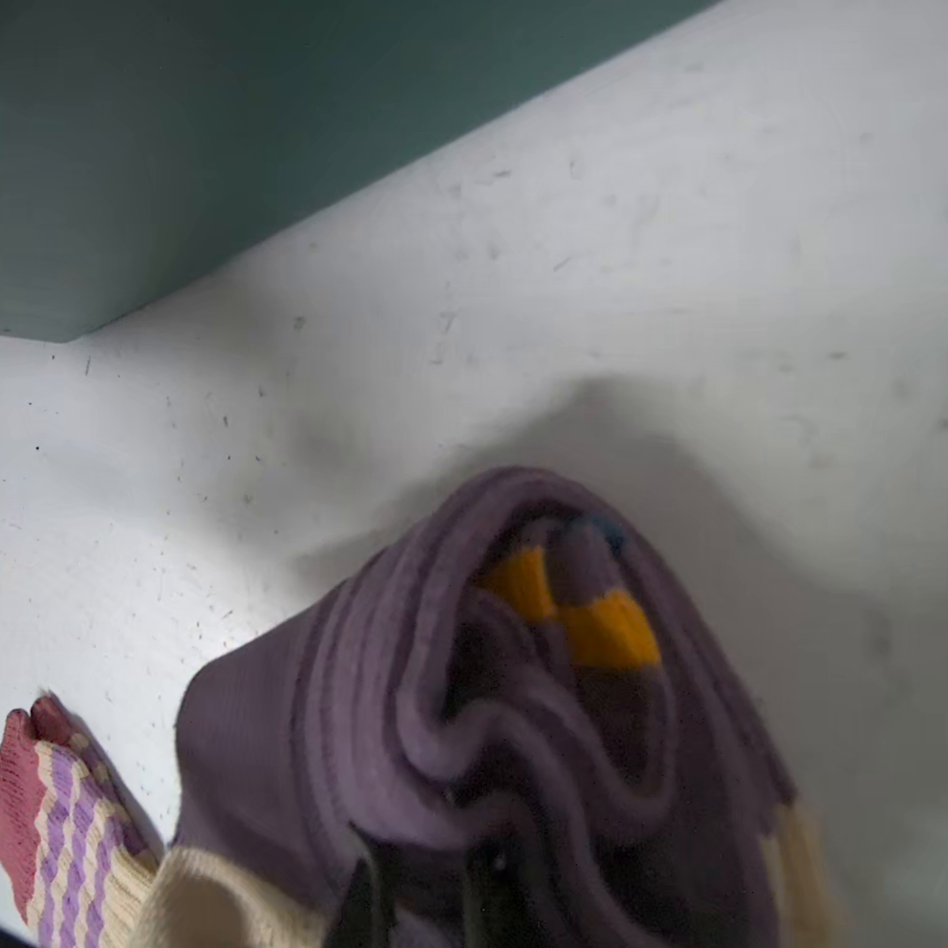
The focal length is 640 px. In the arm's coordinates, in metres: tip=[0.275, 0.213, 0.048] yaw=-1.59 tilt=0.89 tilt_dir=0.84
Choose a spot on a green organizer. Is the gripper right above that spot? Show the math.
Green organizer: at (135, 105)
Where the gripper would land: (543, 812)
Offset right in the picture ≈ -0.037 m
Offset up in the picture ≈ 0.114 m
Picture right, in the arm's axes = (cos(yaw), sin(yaw)) = (cos(-1.59), sin(-1.59)) = (-0.019, -1.000)
Picture up, in the arm's axes = (-sin(yaw), cos(yaw)) = (1.000, -0.019)
Move = offset right · picture right + offset up · picture up = -0.037 · (-0.019, -1.000) + 0.114 · (1.000, -0.019) = (0.115, 0.035) m
Target = tip + move = (0.275, 0.213) + (0.115, 0.035) = (0.390, 0.248) m
Length of the move = √(0.115² + 0.035²) = 0.120 m
Lined up (within 0.02 m)? 0.120 ≥ 0.02, so no
